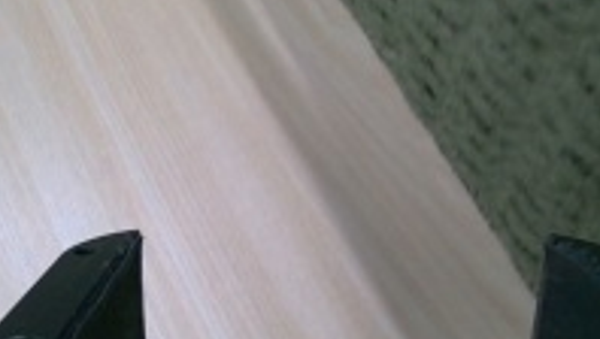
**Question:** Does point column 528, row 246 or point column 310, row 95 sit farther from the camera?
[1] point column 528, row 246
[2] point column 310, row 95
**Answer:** 2

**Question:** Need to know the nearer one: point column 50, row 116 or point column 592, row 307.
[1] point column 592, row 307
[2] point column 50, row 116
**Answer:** 1

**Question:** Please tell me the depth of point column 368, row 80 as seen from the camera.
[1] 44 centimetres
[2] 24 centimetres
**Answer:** 2

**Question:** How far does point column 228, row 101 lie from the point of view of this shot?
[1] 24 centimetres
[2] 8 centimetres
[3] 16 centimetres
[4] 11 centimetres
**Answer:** 1

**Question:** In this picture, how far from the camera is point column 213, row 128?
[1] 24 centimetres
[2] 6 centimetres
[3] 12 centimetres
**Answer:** 1

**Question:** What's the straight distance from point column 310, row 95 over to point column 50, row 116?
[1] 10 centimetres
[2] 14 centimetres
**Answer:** 1

